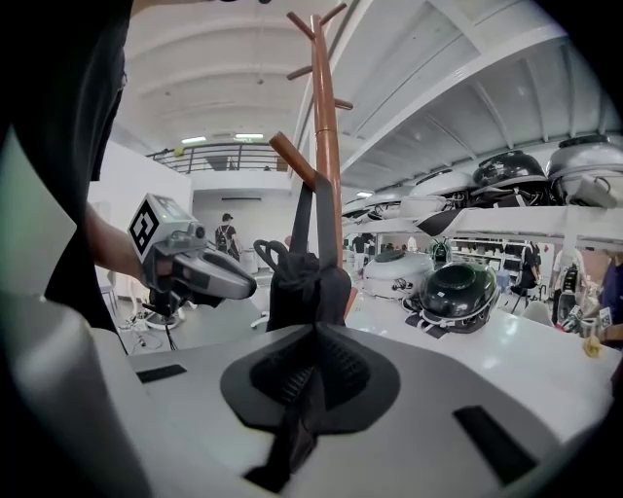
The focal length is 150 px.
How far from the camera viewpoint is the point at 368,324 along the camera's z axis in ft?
1.917

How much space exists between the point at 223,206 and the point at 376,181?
4.298 meters

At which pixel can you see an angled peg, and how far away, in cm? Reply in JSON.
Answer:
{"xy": [291, 159], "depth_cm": 14.0}

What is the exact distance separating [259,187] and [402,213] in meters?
4.237

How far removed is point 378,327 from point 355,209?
2.685 ft

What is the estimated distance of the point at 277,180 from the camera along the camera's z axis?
4012mm

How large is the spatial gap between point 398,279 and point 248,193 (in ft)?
14.962

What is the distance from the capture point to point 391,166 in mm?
886

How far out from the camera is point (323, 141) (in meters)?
0.184

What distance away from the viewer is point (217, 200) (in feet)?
12.667

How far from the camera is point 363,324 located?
589 mm

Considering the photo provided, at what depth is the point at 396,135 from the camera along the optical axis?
0.533m

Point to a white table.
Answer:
(487, 360)

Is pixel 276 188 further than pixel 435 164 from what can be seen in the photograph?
Yes

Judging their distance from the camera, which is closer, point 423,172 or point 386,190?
point 386,190

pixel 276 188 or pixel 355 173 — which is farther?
pixel 276 188

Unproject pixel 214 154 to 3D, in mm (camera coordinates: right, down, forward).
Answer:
(-2789, -2753, 3304)

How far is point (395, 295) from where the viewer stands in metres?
0.738

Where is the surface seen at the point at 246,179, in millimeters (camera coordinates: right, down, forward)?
(-1873, -2031, 3764)
